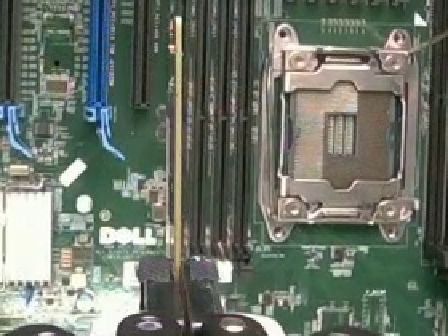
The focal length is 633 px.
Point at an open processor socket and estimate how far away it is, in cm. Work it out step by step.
Location: (340, 135)
Edges: (337, 222), (340, 47)
Span in the image = √((340 − 337)² + (222 − 47)²) = 175 px
Actual span ≈ 8.2 cm
Distance from the camera = focal length × actual span / span in the image = 633 × 8.2 / 175 = 29.7 cm
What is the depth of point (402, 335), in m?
0.305
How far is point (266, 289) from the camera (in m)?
0.300
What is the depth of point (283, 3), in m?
0.299
